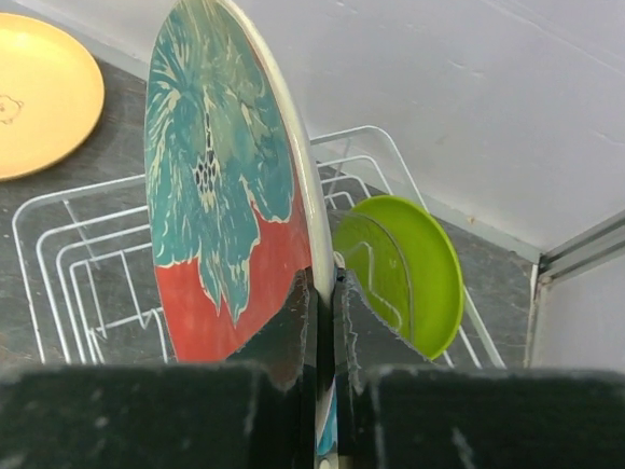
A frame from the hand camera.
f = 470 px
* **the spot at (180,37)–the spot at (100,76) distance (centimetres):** 32.2
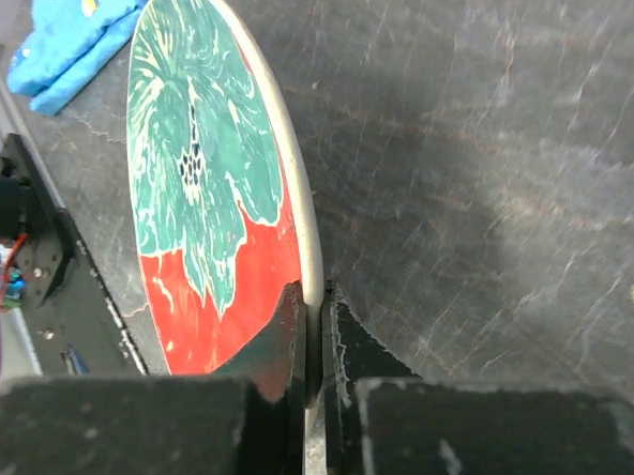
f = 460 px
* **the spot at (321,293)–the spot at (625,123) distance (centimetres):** 11.9
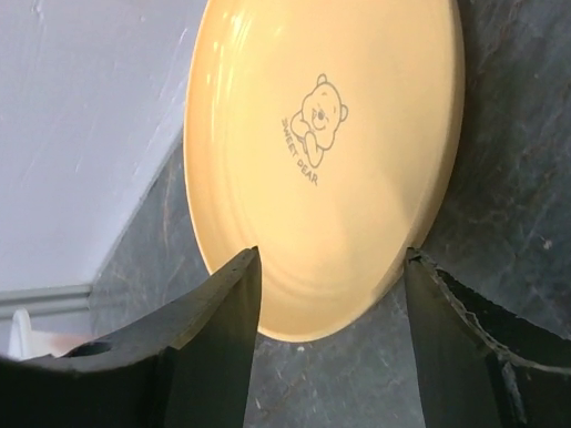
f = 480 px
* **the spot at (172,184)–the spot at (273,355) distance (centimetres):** 18.0
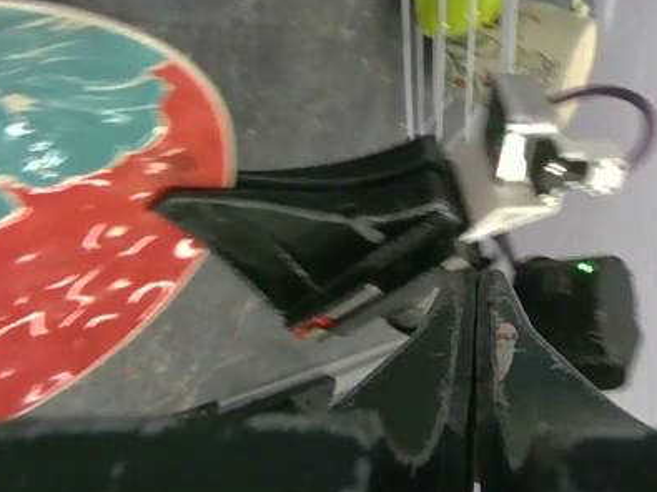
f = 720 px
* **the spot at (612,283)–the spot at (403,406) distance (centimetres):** 29.6
